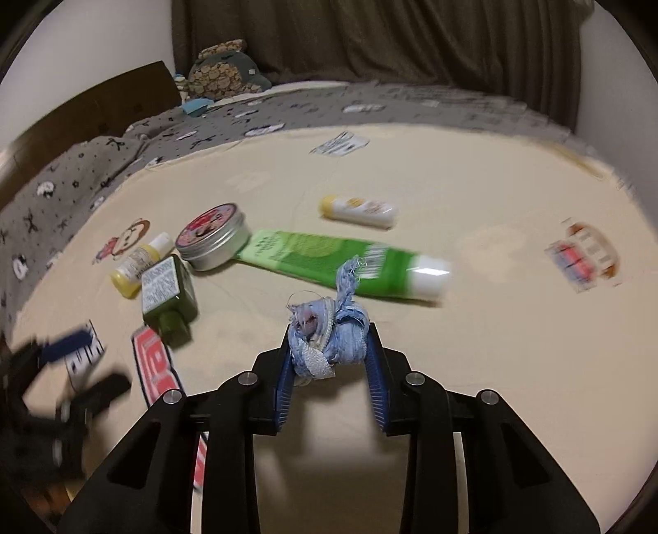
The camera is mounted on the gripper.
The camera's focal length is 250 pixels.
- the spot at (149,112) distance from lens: 37 inches
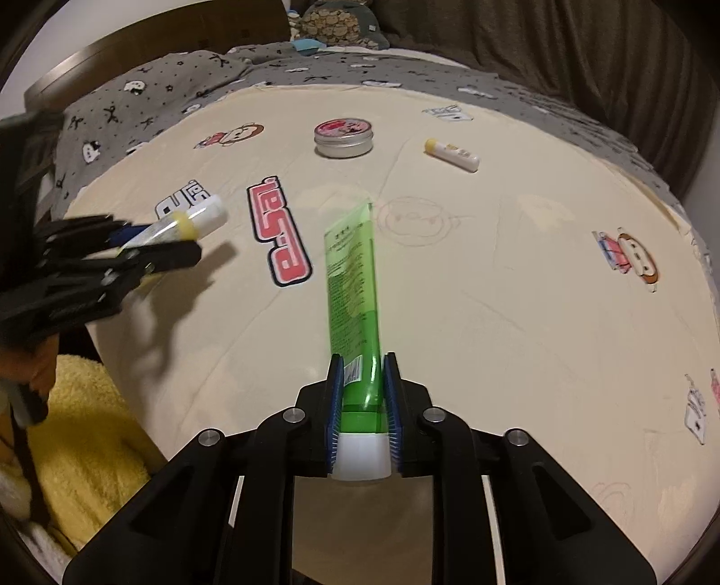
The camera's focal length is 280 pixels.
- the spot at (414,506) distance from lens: 4 inches
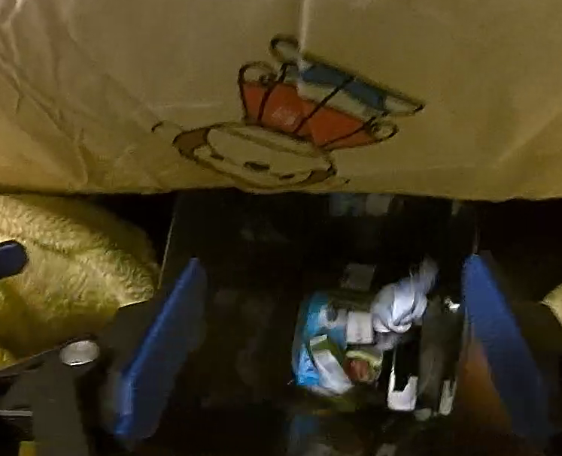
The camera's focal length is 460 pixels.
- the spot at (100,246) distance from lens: 15 inches
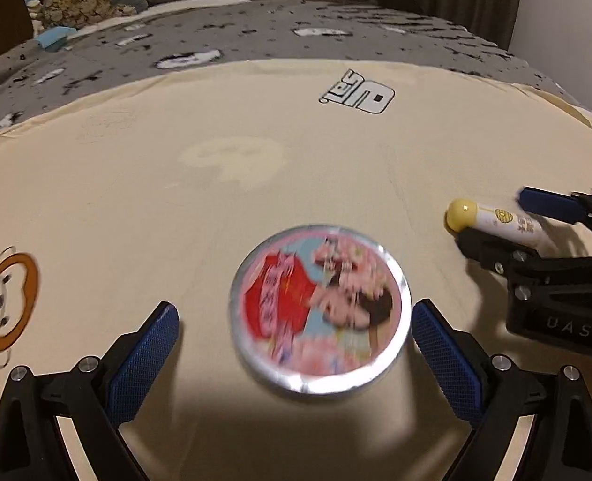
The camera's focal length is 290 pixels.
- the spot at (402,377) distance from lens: 4 inches
